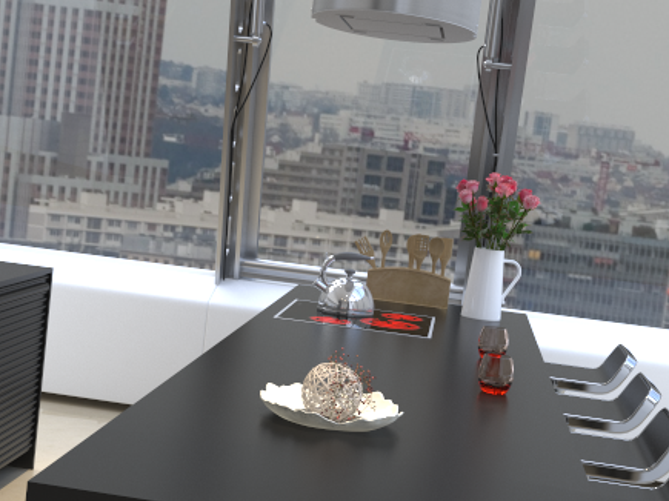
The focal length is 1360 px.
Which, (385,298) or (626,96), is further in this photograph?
(626,96)

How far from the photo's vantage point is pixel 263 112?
7.01 metres

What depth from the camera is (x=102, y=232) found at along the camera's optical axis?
738 centimetres

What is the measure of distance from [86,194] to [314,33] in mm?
1534

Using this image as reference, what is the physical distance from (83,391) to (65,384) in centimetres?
10

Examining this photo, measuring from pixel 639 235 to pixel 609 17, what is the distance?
1.12 metres

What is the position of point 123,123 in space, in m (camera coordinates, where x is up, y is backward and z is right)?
(0.67, -7.15, -1.11)

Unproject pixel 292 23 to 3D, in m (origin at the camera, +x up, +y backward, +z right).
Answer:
(1.13, -6.86, -0.21)

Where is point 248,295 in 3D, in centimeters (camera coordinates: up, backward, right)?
(-23, -697, -44)

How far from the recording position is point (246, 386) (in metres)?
3.46

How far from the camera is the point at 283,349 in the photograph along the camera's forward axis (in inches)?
163

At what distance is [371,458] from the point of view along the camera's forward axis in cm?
282

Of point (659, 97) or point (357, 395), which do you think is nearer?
point (357, 395)

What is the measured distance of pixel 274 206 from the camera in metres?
7.20

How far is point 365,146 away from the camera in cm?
703

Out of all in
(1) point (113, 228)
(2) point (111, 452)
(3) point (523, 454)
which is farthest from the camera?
(1) point (113, 228)

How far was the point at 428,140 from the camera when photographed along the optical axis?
6.97 meters

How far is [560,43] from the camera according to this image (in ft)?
22.1

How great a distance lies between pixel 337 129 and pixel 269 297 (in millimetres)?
925

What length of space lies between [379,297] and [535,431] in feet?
8.31

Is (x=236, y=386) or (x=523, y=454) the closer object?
(x=523, y=454)

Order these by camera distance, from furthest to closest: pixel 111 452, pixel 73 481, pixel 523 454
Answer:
pixel 523 454 > pixel 111 452 > pixel 73 481

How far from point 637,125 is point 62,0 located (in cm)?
296
